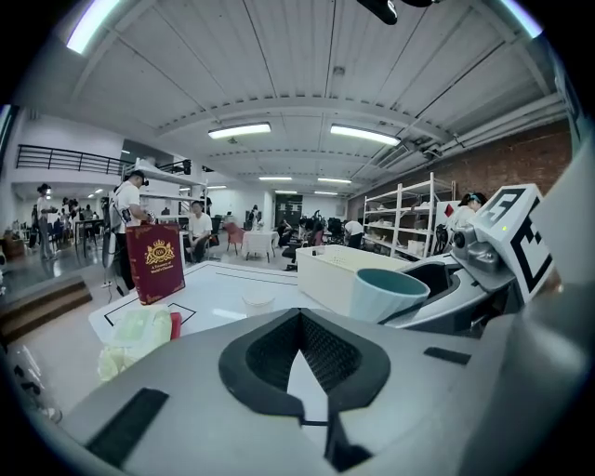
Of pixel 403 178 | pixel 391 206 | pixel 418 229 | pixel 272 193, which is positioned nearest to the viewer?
pixel 418 229

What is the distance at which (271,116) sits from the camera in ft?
6.68

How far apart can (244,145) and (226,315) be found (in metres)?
3.78

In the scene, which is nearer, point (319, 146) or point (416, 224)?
point (416, 224)

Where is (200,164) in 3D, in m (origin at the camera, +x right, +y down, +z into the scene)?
(-2.882, -2.305, 3.407)

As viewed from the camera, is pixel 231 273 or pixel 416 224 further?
pixel 416 224

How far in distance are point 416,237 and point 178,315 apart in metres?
4.01

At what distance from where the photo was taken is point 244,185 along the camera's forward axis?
5.06 m

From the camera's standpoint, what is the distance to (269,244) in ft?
9.93

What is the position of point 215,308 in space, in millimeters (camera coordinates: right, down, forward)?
(-228, 189, 340)

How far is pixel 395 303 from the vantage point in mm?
94

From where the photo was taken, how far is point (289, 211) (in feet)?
17.16

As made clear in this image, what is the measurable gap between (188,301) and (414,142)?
3.92 meters

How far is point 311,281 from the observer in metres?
0.43

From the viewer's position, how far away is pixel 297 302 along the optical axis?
16.40 inches

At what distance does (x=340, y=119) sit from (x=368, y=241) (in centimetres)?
365.4

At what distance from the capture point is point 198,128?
2145mm
